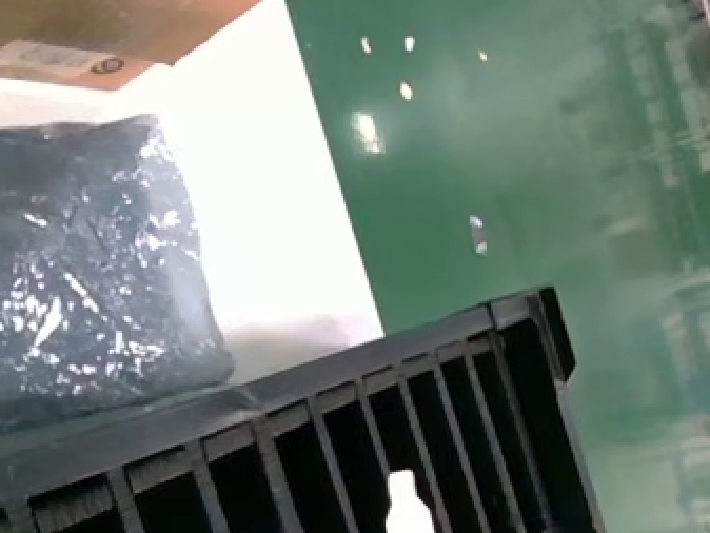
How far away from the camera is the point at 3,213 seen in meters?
0.357

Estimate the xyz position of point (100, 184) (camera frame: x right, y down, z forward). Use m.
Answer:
(-0.120, -0.038, 0.401)

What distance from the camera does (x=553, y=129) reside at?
9.186ft

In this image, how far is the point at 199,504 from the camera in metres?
0.283

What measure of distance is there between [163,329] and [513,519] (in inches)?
8.63

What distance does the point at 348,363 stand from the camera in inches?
14.47

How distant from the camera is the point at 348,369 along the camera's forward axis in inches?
14.44

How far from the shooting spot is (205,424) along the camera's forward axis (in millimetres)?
286

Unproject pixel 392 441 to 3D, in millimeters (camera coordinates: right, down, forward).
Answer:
(19, 87, 403)

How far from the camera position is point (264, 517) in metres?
0.316

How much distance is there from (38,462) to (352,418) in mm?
166

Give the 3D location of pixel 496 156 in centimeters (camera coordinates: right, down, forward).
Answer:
(41.2, -31.5, 243.4)

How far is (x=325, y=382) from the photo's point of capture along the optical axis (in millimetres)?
349

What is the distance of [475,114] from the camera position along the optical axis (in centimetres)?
239.3
